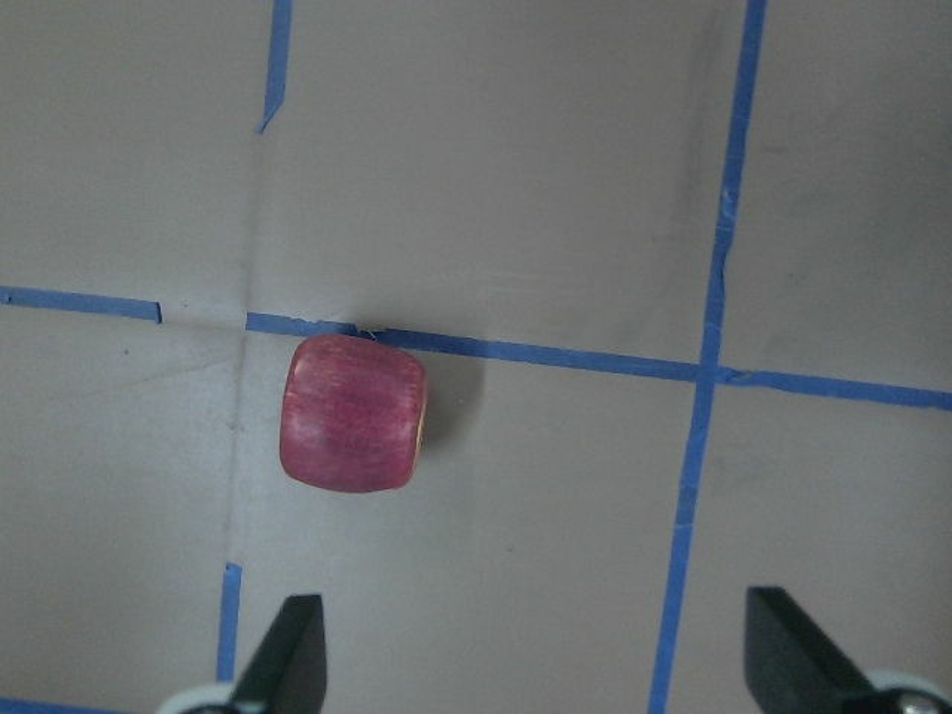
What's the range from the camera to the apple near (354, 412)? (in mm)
313 mm.
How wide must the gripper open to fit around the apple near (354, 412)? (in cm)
6.5 cm.
